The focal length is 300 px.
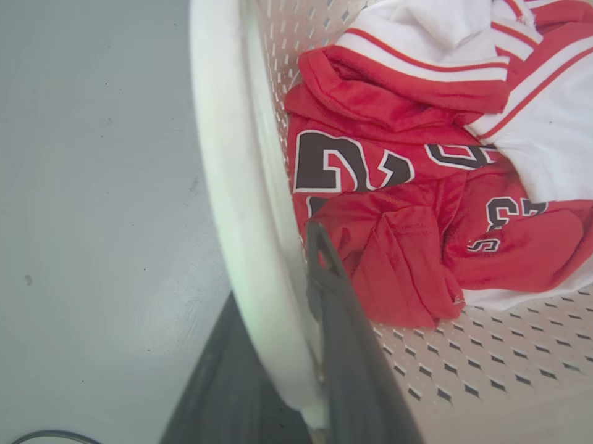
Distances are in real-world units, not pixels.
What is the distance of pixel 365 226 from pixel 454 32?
0.145 metres

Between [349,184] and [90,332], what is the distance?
0.262 meters

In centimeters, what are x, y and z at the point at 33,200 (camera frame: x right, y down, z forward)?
(-23.9, -1.9, 26.8)

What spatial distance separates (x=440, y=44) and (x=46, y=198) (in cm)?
34.8

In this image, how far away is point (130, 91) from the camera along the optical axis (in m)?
0.264

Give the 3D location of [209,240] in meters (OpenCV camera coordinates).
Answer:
(-0.077, 0.016, 0.267)

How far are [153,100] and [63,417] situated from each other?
0.993ft

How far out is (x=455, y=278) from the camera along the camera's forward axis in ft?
0.728

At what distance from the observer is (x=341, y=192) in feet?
0.689

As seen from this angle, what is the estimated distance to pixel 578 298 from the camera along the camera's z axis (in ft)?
0.679

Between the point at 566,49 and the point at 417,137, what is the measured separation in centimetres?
12.3

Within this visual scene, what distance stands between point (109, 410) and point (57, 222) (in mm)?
177

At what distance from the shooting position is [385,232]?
22.4 centimetres

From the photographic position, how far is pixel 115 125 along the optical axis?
0.266m

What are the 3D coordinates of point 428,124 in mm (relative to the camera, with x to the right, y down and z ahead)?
(96, -71, 215)

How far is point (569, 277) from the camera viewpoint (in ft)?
0.706

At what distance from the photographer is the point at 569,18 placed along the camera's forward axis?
20.6cm

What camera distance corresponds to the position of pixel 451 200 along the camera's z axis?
22.6 cm
